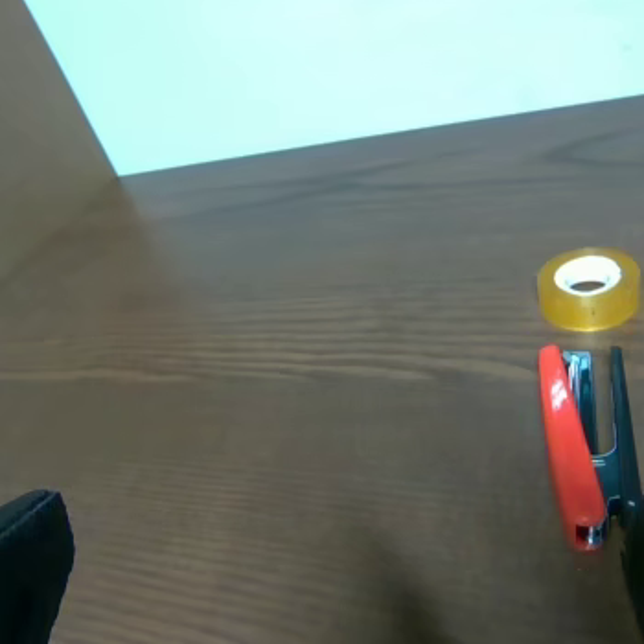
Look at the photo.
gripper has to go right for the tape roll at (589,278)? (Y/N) Y.
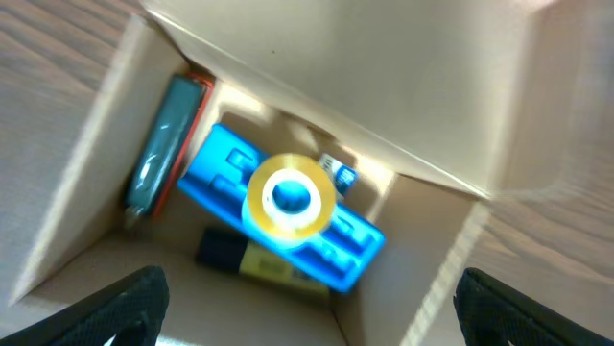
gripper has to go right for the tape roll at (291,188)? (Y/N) N.
